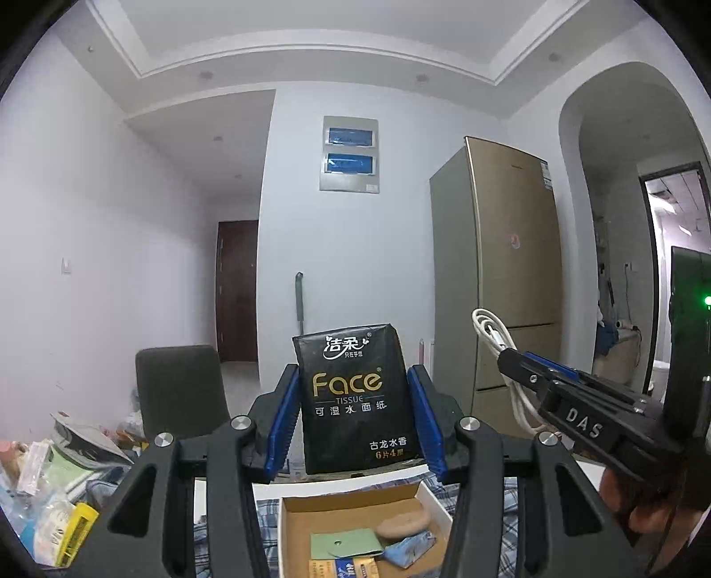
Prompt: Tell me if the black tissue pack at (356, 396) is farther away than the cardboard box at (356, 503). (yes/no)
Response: no

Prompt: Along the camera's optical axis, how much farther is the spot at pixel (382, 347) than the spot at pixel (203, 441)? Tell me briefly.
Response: Roughly 1.9 in farther from the camera.

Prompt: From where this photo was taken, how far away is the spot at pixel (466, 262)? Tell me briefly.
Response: 43.0 in from the camera.

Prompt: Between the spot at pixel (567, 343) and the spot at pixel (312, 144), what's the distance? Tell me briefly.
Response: Just about 73.3 in.

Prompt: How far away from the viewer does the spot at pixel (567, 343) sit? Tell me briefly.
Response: It's about 47.6 in away.

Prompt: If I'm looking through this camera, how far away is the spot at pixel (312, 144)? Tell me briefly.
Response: Maybe 53.8 in.

